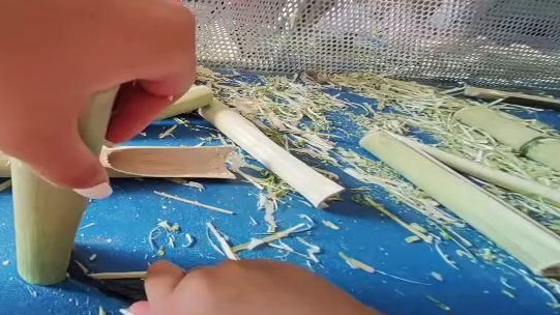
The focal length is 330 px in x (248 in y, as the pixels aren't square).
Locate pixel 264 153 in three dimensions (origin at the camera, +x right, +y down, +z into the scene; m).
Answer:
(-0.013, -0.004, 0.351)

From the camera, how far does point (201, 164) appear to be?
1.003ft

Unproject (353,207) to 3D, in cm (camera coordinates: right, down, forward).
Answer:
(5.4, 5.4, 35.9)

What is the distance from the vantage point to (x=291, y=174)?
335 millimetres

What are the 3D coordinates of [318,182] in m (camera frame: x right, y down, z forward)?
(0.027, 0.026, 0.325)

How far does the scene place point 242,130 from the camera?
0.369 m

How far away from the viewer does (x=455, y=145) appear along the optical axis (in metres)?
0.571

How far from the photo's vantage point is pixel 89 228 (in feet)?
0.685

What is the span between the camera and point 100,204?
0.757ft

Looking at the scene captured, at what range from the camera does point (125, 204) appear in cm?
24.2

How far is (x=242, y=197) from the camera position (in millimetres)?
307

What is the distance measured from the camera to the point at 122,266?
0.654 feet
